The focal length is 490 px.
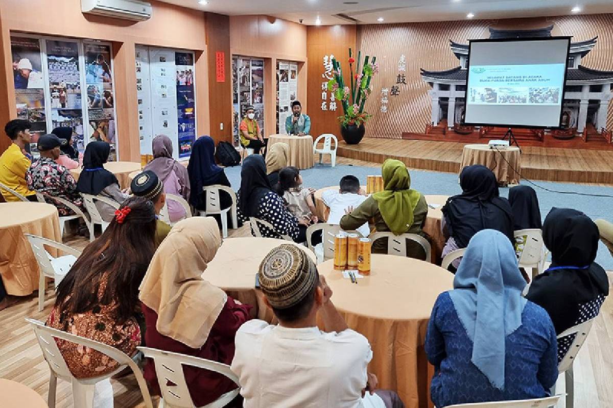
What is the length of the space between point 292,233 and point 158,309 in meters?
2.17

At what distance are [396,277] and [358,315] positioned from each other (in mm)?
457

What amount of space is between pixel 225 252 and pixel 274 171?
2126mm

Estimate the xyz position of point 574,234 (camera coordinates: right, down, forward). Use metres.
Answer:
(1.15, 0.13, 2.12)

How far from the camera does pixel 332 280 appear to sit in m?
2.50

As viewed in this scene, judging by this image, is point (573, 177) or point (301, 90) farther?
point (301, 90)

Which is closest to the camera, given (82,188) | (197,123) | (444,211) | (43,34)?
(444,211)

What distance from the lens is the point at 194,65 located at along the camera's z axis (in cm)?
959

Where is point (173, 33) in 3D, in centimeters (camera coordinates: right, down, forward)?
(-235, -302, 876)

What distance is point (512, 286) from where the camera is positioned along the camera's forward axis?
5.52 ft

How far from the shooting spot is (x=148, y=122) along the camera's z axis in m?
8.80

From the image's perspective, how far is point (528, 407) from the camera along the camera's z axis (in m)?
1.54

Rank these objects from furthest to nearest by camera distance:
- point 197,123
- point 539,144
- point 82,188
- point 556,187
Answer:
point 539,144 → point 197,123 → point 556,187 → point 82,188

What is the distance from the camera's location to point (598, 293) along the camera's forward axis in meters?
2.12

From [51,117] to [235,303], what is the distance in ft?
19.7

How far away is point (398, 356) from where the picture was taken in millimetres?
2229

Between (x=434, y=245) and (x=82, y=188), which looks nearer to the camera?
(x=434, y=245)

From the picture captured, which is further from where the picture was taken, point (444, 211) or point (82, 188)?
point (82, 188)

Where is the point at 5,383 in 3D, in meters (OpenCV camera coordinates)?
(-0.94, 0.56, 1.55)

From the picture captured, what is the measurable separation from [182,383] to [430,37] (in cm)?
1224

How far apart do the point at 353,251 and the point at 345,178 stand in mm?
1724

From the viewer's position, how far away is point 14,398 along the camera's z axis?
1.47m

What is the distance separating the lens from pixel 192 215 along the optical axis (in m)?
5.38
